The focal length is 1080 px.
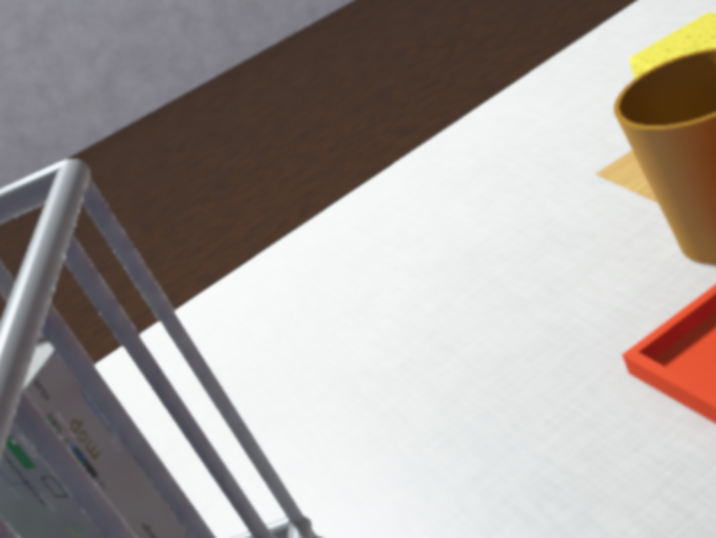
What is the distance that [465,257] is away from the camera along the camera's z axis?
2.180 feet

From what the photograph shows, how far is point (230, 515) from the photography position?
55.5 centimetres

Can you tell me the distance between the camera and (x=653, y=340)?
0.51 metres

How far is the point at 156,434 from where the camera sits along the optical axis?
0.65m

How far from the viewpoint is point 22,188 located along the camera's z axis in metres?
0.41

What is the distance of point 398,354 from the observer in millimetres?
610

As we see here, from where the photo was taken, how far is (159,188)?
2898 millimetres

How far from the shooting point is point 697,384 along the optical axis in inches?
19.24
